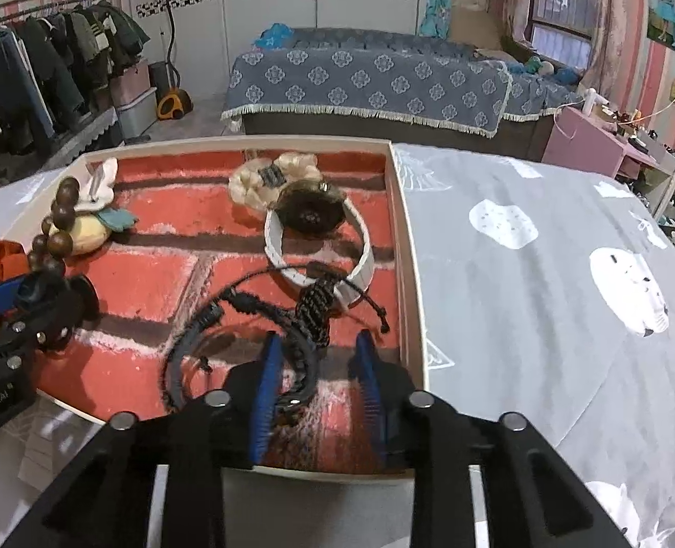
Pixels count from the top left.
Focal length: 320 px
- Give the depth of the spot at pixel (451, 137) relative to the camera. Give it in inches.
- approx. 54.1 in
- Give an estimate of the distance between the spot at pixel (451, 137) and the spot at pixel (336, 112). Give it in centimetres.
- approx. 57.7 cm
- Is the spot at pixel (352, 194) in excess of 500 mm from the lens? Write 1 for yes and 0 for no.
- 0
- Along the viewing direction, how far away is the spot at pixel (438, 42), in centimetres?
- approx. 235.4 cm
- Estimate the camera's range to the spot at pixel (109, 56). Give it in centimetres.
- approx. 129.2 cm
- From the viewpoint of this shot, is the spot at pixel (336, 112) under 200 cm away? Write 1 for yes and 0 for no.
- 1
